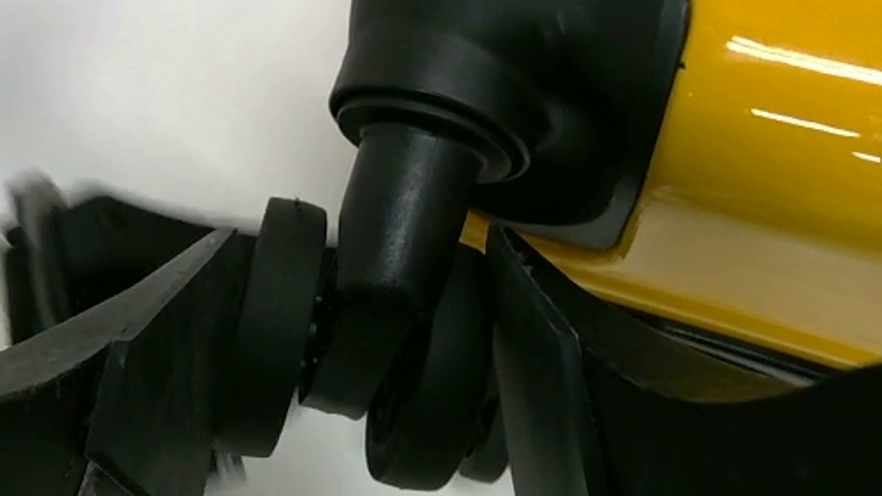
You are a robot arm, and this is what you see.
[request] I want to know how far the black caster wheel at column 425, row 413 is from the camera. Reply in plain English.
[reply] Seen from the camera, the black caster wheel at column 425, row 413 lies at a depth of 125 millimeters.
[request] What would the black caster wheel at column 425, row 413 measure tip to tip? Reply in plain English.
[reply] The length of the black caster wheel at column 425, row 413 is about 47 millimeters.
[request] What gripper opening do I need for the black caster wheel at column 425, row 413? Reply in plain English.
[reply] A grasp on the black caster wheel at column 425, row 413 requires a jaw opening of about 17 millimeters.
